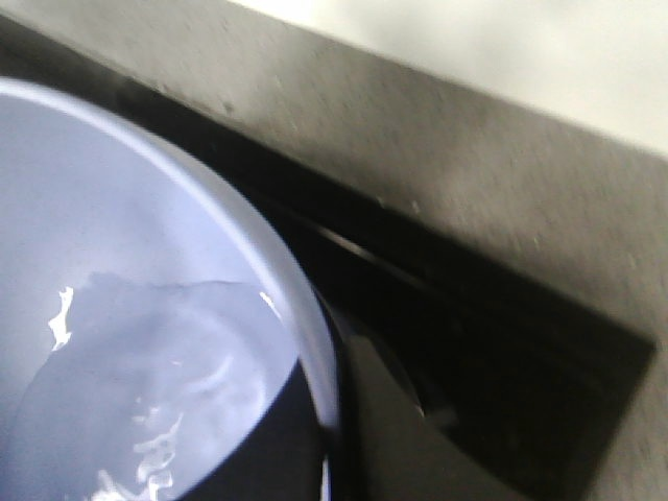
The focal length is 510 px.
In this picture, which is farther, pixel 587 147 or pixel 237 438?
pixel 587 147

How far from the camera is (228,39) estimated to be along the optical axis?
17.74 inches

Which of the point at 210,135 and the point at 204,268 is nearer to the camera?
the point at 204,268

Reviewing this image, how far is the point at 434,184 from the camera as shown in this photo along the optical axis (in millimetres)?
350

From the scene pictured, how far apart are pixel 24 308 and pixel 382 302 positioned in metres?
0.215

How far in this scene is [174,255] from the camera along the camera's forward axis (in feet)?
0.480

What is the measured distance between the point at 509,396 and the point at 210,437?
20.2 cm

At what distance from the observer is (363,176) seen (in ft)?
1.204

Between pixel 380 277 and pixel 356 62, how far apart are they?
0.179 m

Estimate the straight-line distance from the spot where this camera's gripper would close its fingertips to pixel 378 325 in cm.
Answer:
20.9

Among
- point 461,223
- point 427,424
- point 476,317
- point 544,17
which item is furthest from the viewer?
point 461,223

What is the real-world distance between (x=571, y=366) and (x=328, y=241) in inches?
6.60

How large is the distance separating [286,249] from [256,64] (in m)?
0.353

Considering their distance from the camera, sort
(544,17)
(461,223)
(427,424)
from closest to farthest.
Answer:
1. (427,424)
2. (544,17)
3. (461,223)

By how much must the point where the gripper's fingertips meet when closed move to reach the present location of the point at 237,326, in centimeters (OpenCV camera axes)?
(-2.9, -0.8, 2.6)

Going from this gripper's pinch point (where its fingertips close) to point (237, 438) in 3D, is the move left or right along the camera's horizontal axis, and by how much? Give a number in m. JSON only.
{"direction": "left", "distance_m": 0.028}

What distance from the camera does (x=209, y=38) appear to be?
0.458m

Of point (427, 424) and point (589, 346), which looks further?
point (589, 346)

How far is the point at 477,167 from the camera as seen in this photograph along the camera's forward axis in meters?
0.346

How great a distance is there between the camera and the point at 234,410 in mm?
141

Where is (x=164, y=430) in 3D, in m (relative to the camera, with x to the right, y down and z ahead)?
(-0.049, 0.054, 0.145)

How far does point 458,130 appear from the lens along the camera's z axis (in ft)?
1.177

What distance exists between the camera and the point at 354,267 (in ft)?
1.122

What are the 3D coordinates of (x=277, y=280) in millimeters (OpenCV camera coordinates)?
(-13, 9, 109)

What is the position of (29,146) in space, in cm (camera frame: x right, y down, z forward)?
(-7.7, -2.3, 13.0)

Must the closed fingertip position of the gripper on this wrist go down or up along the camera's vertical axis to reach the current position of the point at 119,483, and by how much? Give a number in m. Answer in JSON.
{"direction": "down", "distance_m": 0.037}

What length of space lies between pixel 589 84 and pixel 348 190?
0.534 feet
